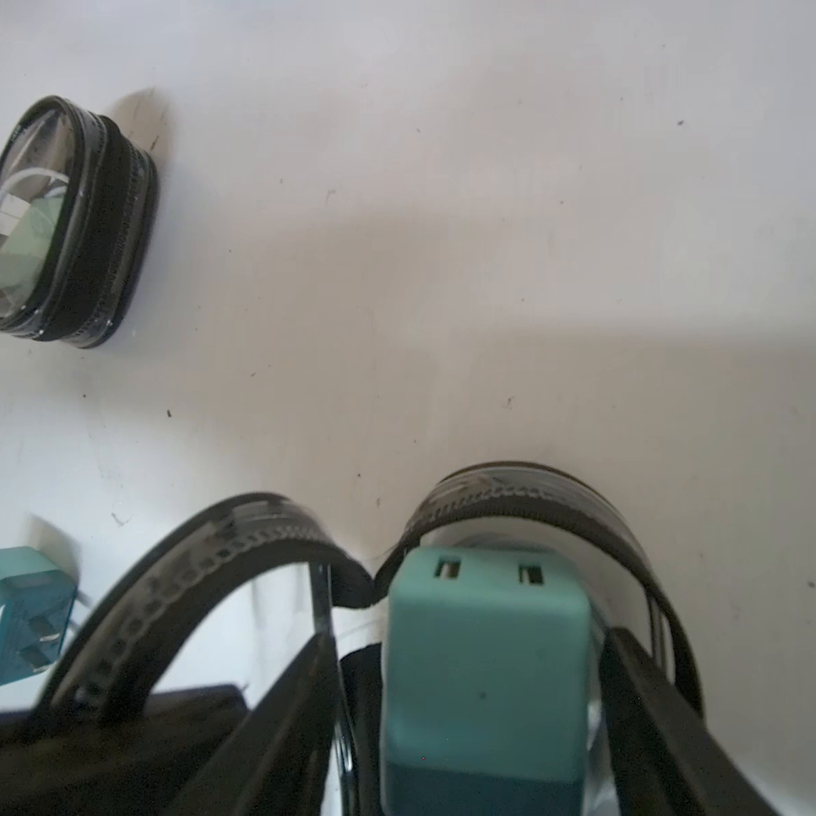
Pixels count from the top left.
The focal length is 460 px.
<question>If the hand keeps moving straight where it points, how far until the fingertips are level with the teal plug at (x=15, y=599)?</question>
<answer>7.3 cm in the pointing direction.</answer>
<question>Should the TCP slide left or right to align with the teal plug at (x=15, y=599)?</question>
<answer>Should be left.</answer>
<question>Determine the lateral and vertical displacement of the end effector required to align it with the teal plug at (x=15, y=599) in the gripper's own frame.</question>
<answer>It's 18.8 cm left and 6.8 cm down in the gripper's frame.</answer>
